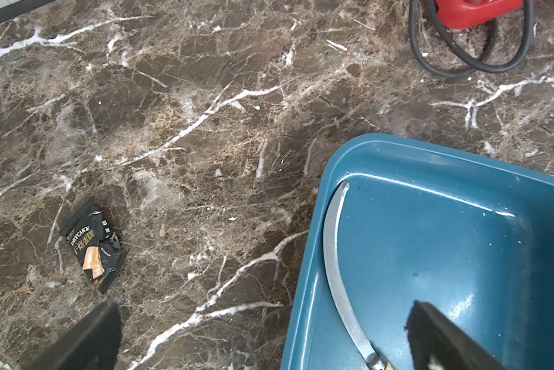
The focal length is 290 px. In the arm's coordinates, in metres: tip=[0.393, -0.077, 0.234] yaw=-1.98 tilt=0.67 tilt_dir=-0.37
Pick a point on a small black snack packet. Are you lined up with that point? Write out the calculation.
Small black snack packet: at (87, 229)
Where the gripper would land, going straight down: (271, 245)
Gap right in the image ≈ -0.187 m
Gap up in the image ≈ 0.017 m
Image right, in the arm's axes = (cos(yaw), sin(yaw)) = (cos(-1.98), sin(-1.98)) = (-0.398, -0.917)
Image up, in the arm's axes = (-sin(yaw), cos(yaw)) = (0.917, -0.398)
Move = gap right * image right + gap up * image up = -0.187 * (-0.398, -0.917) + 0.017 * (0.917, -0.398) = (0.090, 0.165) m
Target = tip + move = (0.393, -0.077) + (0.090, 0.165) = (0.483, 0.088) m
Distance to move = sqrt(0.090^2 + 0.165^2) = 0.188 m
Lined up (within 0.02 m)? 0.188 >= 0.02, so no
